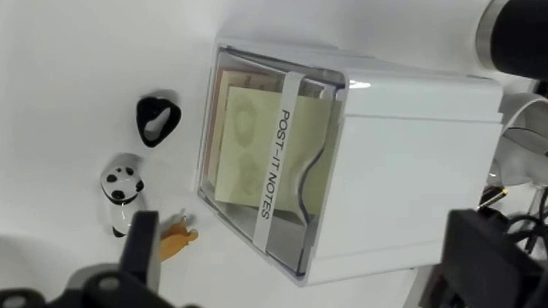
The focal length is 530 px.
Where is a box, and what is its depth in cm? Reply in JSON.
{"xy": [349, 137], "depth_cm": 24.7}
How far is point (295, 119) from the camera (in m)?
0.265
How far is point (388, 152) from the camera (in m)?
0.262
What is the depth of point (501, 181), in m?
0.472
